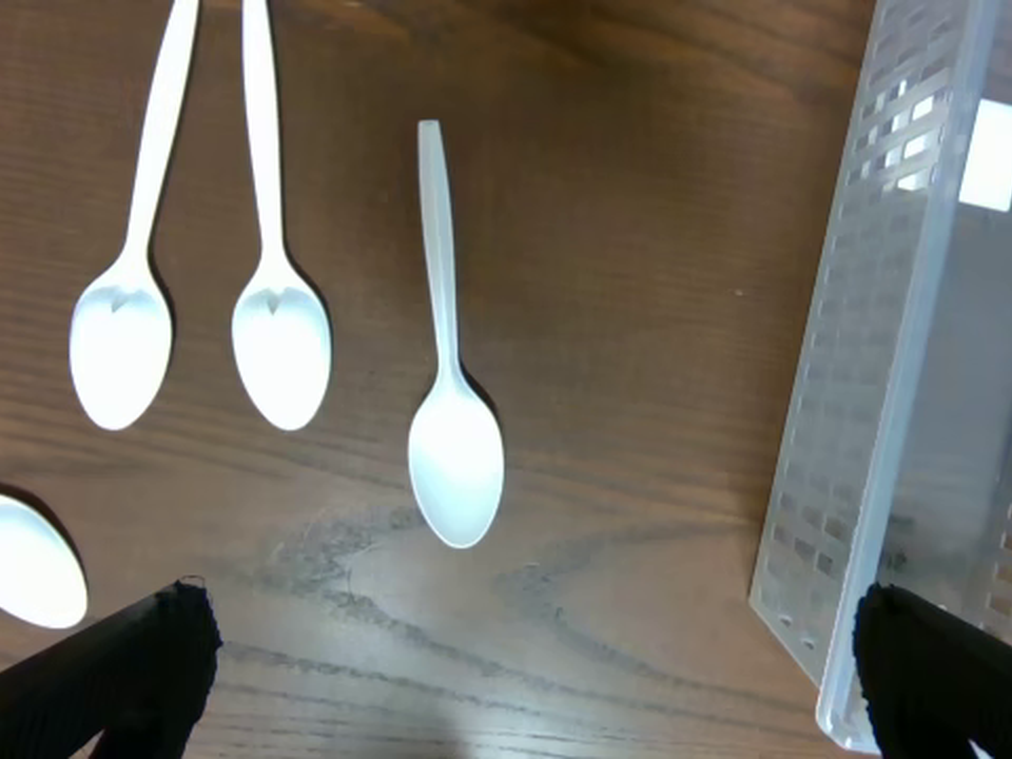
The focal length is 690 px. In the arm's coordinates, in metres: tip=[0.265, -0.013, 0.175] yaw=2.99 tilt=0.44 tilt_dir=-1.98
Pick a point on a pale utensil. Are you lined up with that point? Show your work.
Pale utensil: at (454, 452)
Spot straight below the gripper: (473, 448)
Error right in the image ≈ -0.008 m
Error up in the image ≈ -0.002 m
Image right, in the arm's axes = (cos(yaw), sin(yaw)) = (cos(2.99), sin(2.99)) = (-0.989, 0.151)
Image up, in the arm's axes = (-sin(yaw), cos(yaw)) = (-0.151, -0.989)
Move = error right · image right + error up · image up = -0.008 · (-0.989, 0.151) + (-0.002) · (-0.151, -0.989) = (0.008, 0.001) m
New position = tip + move = (0.265, -0.013) + (0.008, 0.001) = (0.273, -0.012) m
Distance to move = √(0.008² + 0.001²) = 0.008 m
Lined up (within 0.02 m)? 0.008 < 0.02, so yes
